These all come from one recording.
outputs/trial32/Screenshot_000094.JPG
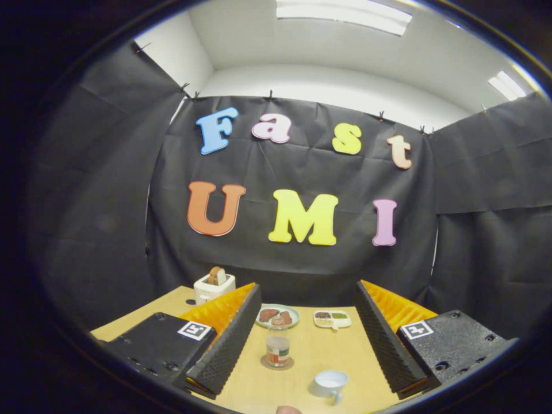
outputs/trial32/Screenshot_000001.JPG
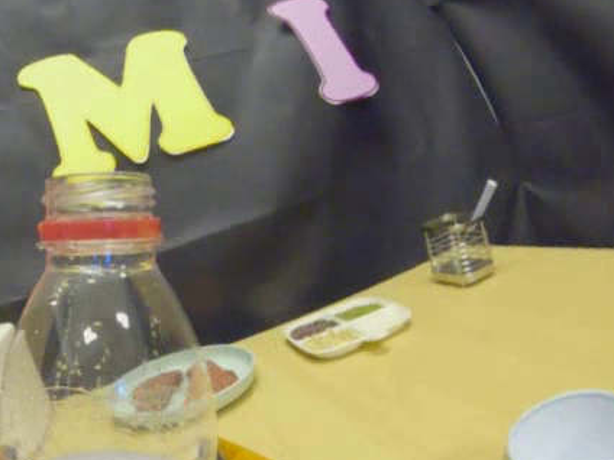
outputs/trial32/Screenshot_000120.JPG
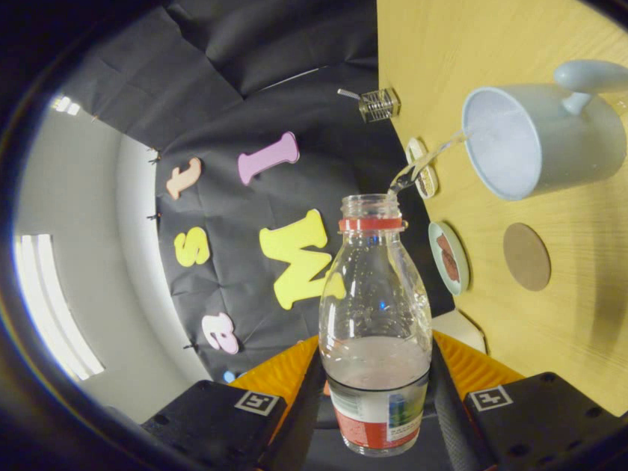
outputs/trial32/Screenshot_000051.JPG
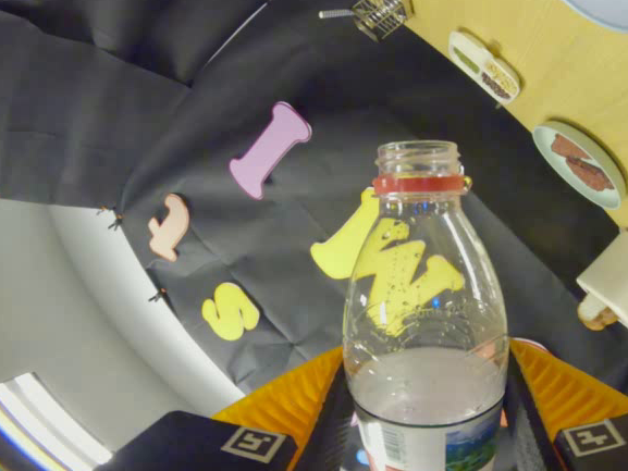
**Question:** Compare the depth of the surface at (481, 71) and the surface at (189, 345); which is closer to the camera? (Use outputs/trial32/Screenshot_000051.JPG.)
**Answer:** surface at (481, 71)

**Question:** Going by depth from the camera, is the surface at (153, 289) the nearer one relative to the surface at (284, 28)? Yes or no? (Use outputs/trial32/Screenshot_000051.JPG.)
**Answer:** No

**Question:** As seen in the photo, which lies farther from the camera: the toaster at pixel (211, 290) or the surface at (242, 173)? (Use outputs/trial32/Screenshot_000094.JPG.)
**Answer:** surface at (242, 173)

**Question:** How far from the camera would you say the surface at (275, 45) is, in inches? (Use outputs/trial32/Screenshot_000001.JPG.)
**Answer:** 36.5

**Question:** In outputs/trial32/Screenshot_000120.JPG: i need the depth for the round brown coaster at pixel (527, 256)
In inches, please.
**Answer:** 7.9

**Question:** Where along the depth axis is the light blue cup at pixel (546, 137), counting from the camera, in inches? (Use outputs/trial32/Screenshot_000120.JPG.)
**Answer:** 2.3

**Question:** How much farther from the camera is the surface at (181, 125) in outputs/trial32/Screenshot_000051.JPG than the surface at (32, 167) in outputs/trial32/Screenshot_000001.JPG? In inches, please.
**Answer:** 17.9

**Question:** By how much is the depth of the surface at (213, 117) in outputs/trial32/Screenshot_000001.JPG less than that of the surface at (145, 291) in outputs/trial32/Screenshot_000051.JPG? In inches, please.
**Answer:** 25.6

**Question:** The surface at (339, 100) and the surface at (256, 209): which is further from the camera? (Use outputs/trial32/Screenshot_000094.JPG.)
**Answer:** surface at (339, 100)

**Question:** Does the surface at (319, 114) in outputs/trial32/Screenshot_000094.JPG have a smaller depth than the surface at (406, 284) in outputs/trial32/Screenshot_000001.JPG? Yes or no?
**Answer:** No

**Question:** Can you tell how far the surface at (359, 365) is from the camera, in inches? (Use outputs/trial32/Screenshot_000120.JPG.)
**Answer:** 3.5

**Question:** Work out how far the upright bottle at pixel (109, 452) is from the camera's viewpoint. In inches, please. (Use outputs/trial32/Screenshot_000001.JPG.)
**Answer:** 3.3

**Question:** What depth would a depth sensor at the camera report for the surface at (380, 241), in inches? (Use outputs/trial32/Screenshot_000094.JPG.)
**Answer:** 35.6

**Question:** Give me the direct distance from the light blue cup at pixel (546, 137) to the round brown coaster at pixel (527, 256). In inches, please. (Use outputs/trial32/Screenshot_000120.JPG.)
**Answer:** 8.6

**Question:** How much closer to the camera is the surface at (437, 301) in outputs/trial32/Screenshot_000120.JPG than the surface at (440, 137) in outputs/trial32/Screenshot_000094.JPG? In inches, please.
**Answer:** 8.0

